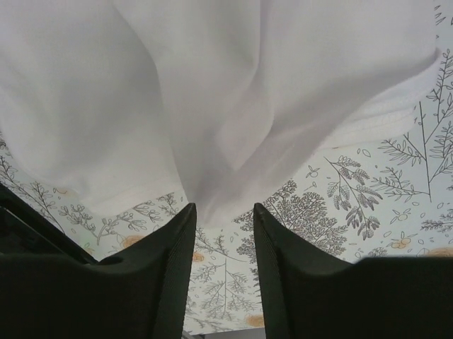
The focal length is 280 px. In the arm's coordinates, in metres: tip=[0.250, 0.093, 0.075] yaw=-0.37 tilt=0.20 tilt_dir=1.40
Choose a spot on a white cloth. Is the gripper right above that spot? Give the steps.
White cloth: at (134, 100)
Where the gripper would land: (228, 152)
Error right in the image ≈ -0.061 m
Error up in the image ≈ 0.033 m
Image right, in the arm's axes = (cos(yaw), sin(yaw)) = (cos(-0.37), sin(-0.37)) = (0.932, -0.362)
Image up, in the arm's axes = (-sin(yaw), cos(yaw)) = (0.362, 0.932)
Move = error right × image right + error up × image up = -0.061 × (0.932, -0.362) + 0.033 × (0.362, 0.932) = (-0.045, 0.053) m
Goal = tip + move = (0.250, 0.093) + (-0.045, 0.053) = (0.205, 0.146) m
Distance to move = √((-0.045)² + 0.053²) = 0.070 m
Lined up (within 0.02 m)? 0.070 ≥ 0.02, so no
